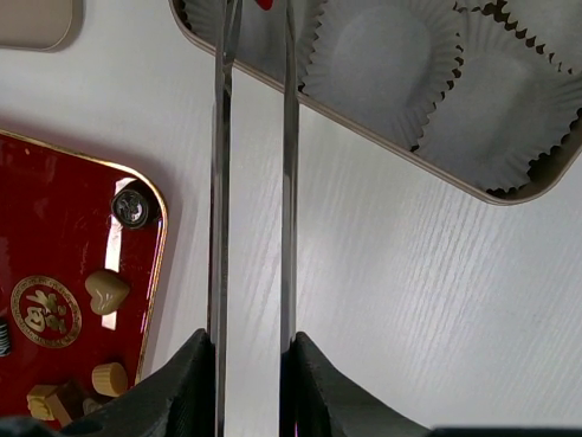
State whether the tray at (12, 206) appears left or right of the gripper. Left
How far forward of the tool tip is the tray at (12, 206), along the tool axis? 5.8 inches
